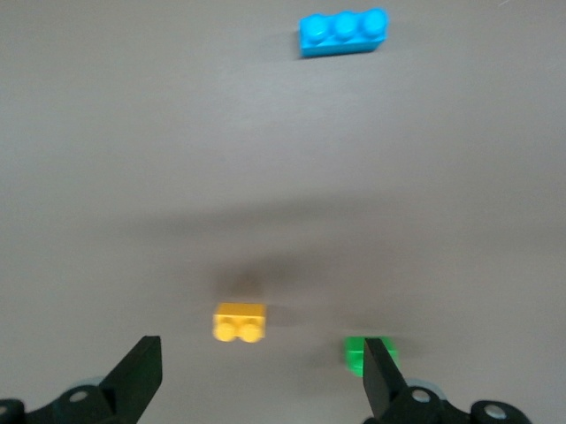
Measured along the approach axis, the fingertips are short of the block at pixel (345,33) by 22 cm.
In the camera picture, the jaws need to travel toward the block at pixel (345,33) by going up.
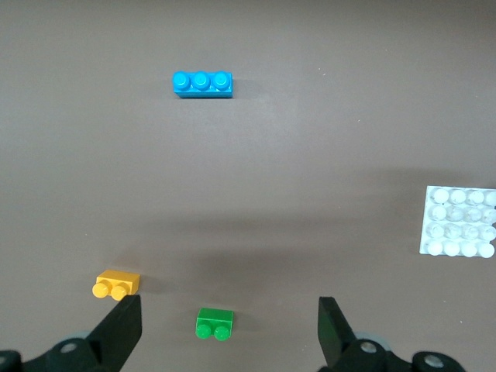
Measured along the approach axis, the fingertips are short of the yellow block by 34 cm.
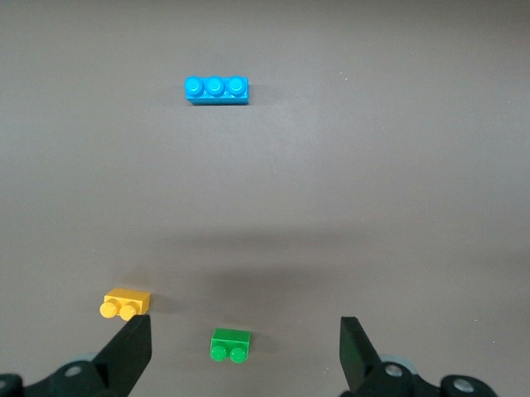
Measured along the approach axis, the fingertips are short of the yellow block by 35 cm.
